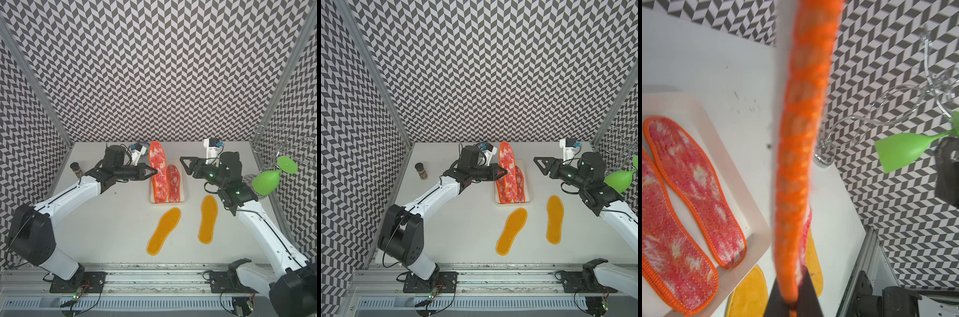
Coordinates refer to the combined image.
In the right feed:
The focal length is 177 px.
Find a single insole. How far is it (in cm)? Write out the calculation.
Position in the image: (695, 189)
Endpoints: (653, 116), (743, 258)
Size in the image = sqrt((743 - 653)**2 + (258 - 116)**2) = 168 px
True size ~ 25.4 cm
Distance from the camera = focal length * true size / size in the image = 177 * 25.4 / 168 = 26.8 cm
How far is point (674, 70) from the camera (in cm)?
33.6
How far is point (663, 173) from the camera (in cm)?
25.7
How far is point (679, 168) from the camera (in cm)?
27.0
